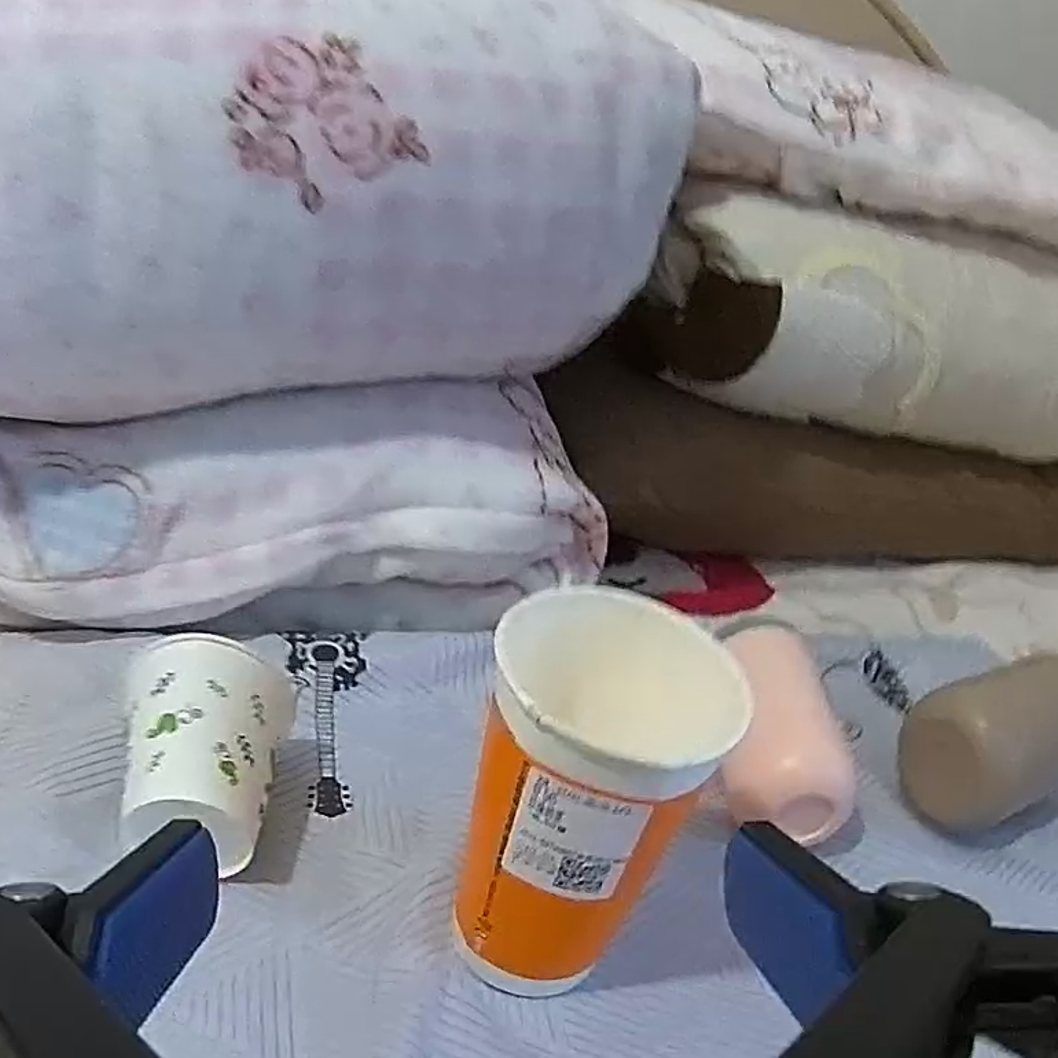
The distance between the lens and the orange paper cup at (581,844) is 30.9cm.
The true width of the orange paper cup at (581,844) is 6.8cm.
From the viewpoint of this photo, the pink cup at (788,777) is 42.6cm away.
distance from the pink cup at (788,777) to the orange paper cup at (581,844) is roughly 15.7cm
